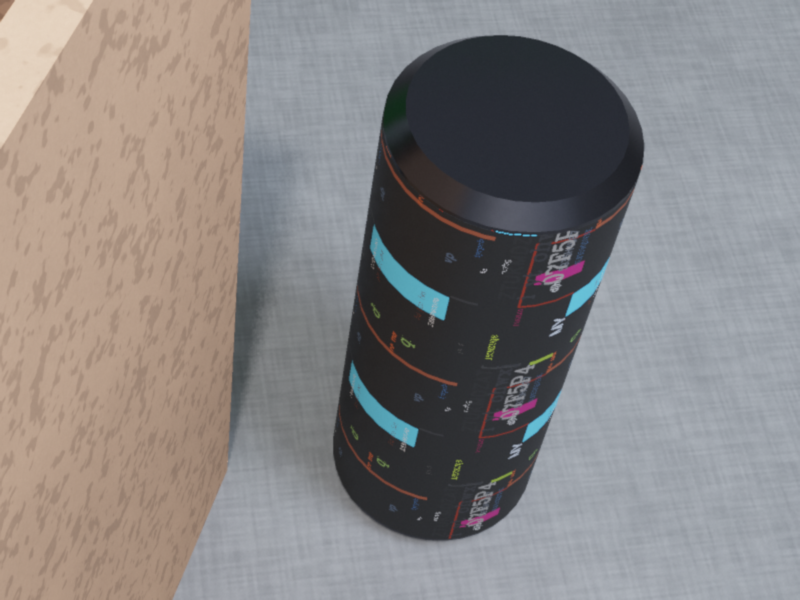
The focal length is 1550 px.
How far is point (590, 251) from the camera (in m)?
0.31
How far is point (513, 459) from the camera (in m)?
0.37
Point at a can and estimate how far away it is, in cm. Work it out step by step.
Position in the image: (477, 276)
Edges: (362, 250), (584, 324)
Apparent size = √((584 − 362)² + (324 − 250)²) = 234 px
True size ≈ 5.1 cm
Depth = focal length × true size ÷ apparent size = 1550 × 5.1 ÷ 234 = 33.8 cm
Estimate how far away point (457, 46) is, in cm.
31.8
